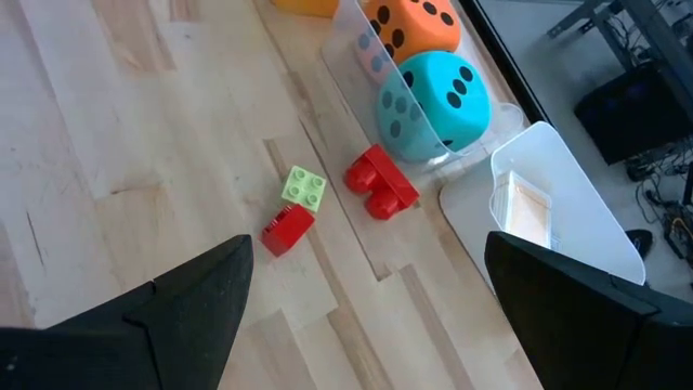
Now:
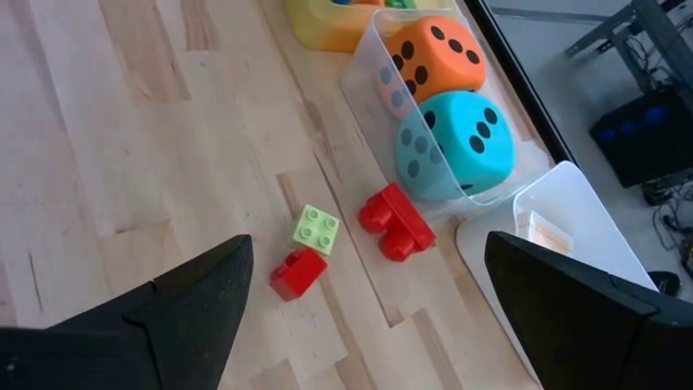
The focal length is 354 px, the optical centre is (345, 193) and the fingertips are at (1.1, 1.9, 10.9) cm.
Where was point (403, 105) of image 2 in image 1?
[382, 69]
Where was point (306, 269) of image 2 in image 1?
[295, 225]
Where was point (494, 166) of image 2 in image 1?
[471, 119]
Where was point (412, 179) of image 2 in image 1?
[394, 139]
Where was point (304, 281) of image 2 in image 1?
[294, 235]
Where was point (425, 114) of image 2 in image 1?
[403, 74]
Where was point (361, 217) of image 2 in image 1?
[346, 178]
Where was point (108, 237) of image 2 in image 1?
[103, 198]
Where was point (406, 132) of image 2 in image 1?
[387, 95]
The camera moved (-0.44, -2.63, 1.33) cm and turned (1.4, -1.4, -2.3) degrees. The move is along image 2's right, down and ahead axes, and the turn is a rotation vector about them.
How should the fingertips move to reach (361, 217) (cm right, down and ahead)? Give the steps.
Same point in image 1: (346, 178)
Lens distortion: small
Corrected for the turn = (346, 178) rotated by (-1.4, 1.4, 2.3) degrees = (355, 187)
Parallax in y = 187 − 217 = -30 px
Pixels from centre = 187 − 193 = -6 px
Depth = (focal length × move down − pixels from centre × move ahead) / parallax = (354 × (-2.63) − (-6) × 1.33) / (-30) = (-931.02 − (-7.98)) / (-30) = -923.04 / (-30) = 30.8 cm
Right of the camera = (x − centre x) × depth / focal length = (361 − 345) × 30.8 / 354 = 1.4 cm
Down from the camera = (y − centre y) × depth / focal length = (217 − 193) × 30.8 / 354 = 2.1 cm
Offset = (right, down, depth) − fingertips = (1.4, 2.1, 30.8) − (1.1, 1.9, 10.9) = (0.3, 0.2, 19.9) cm
Between the fingers? no
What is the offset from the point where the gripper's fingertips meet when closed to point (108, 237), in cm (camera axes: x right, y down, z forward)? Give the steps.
Same point in image 1: (103, 198)
Lens distortion: small
Corrected for the turn = (103, 198) rotated by (-1.4, 1.4, 2.3) degrees = (115, 197)
Parallax in y = 197 − 237 = -40 px
Pixels from centre = 197 − 193 = 4 px
Depth = (focal length × move down − pixels from centre × move ahead) / parallax = (354 × (-2.63) − 4 × 1.33) / (-40) = (-931.02 − 5.32) / (-40) = -936.34 / (-40) = 23.4 cm
Right of the camera ≈ -15.9 cm
Down from the camera ≈ 3.0 cm
Offset = (right, down, depth) − fingertips = (-15.9, 3.0, 23.4) − (1.1, 1.9, 10.9) = (-17.0, 1.1, 12.5) cm
Between the fingers? no
